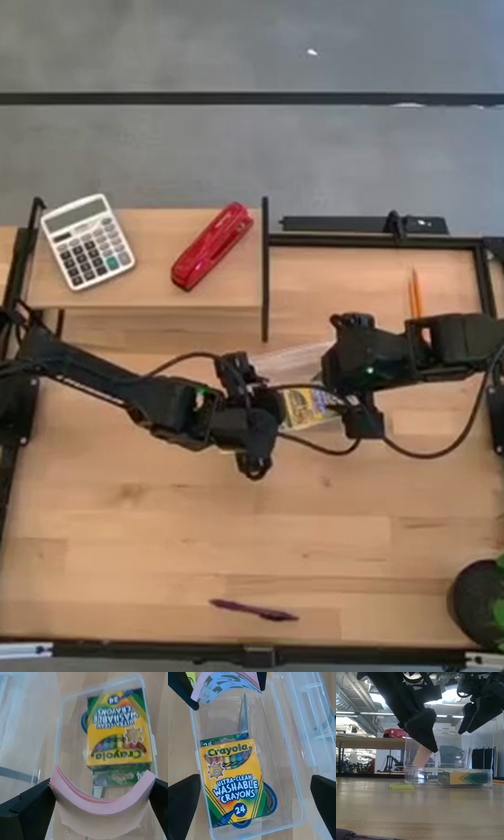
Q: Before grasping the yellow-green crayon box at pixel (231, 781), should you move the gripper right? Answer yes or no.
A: no
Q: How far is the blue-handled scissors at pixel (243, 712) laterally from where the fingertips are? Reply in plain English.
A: To line the gripper up with the blue-handled scissors at pixel (243, 712), it needs to move 0.2 centimeters left.
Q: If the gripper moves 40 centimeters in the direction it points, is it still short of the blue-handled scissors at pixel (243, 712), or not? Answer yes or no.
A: no
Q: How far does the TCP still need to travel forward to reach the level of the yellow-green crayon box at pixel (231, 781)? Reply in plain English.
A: The axial distance from the jaws to the yellow-green crayon box at pixel (231, 781) is 8.3 centimeters.
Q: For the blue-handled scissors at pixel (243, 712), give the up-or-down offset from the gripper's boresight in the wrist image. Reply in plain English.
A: Seen from the wrist camera, the blue-handled scissors at pixel (243, 712) sits off the gripper axis vertically, at 2.9 centimeters up.
